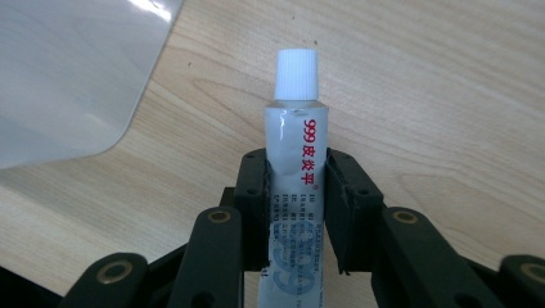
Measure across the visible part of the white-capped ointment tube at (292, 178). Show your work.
True size ≈ 1.8 cm
Edges: (270, 178), (324, 179)
Size in pixels = √((324 - 270)² + (179 - 178)²) = 54 px
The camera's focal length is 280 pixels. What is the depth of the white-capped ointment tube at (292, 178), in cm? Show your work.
Depth = focal length · true size / size in pixels = 280 · 1.8 / 54 = 9.3 cm
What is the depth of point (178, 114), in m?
0.140
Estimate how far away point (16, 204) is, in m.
0.151
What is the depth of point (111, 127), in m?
0.143
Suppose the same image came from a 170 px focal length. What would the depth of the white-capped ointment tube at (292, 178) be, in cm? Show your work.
Depth = focal length · true size / size in pixels = 170 · 1.8 / 54 = 5.7 cm
